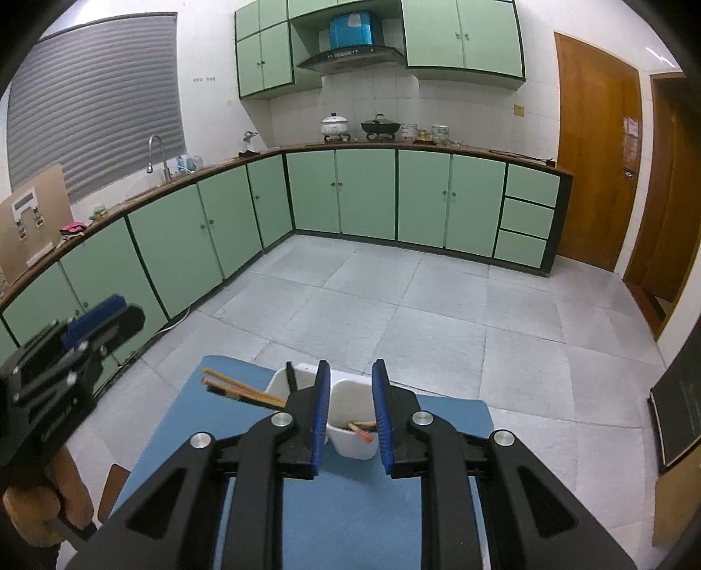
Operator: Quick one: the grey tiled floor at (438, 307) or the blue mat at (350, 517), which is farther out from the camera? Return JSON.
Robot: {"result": "grey tiled floor"}
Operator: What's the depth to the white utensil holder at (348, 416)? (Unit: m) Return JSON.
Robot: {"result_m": 0.32}
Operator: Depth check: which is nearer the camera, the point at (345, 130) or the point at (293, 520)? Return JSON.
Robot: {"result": "point at (293, 520)"}
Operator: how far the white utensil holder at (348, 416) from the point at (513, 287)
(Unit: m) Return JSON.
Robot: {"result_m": 1.61}
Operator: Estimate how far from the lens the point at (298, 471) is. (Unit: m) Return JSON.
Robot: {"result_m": 0.06}
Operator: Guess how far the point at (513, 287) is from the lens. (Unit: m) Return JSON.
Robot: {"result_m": 1.51}
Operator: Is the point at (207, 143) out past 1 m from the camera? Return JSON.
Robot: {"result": true}
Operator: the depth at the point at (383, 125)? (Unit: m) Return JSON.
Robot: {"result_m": 1.68}
